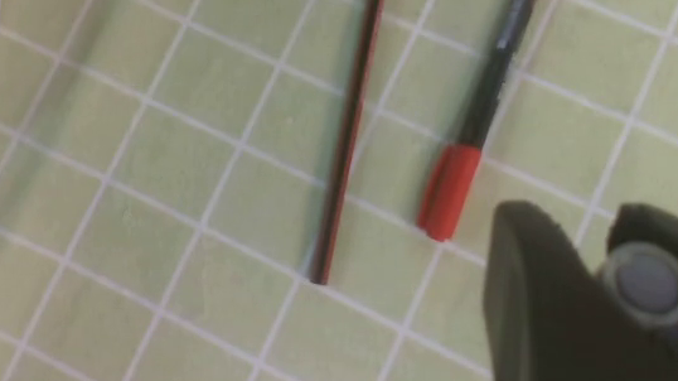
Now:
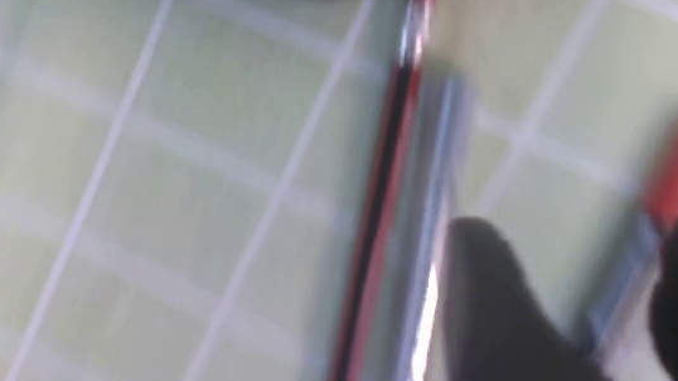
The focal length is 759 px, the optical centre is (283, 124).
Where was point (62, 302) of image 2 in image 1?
[178, 61]
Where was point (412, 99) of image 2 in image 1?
out of view
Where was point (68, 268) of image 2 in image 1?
[184, 39]
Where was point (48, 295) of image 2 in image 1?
[169, 58]
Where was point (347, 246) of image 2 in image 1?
[358, 16]
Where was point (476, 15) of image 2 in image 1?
out of view
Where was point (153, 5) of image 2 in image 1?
out of view
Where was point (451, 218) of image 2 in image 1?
out of view
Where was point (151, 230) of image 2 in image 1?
[240, 13]
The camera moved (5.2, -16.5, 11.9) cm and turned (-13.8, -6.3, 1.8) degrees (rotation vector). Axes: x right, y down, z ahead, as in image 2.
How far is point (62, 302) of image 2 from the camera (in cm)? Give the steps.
In image 1: (178, 61)
Lens distortion: small
Without the rotation = (178, 61) rotated by (13.8, 6.3, -1.8) degrees = (254, -127)
Parallax in y = -127 − 302 = -429 px
Pixels from centre = -127 − 124 = -251 px
Depth = (focal length × move down − pixels from centre × move ahead) ÷ parallax = (759 × (-16.5) − (-251) × 11.9) ÷ (-429) = (-12523.5 − (-2986.9)) ÷ (-429) = -9536.6 ÷ (-429) = 22.2 cm
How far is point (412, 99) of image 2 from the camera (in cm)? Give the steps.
In image 1: out of view, so can't triangulate
Depth by eye ≈ 19.0 cm
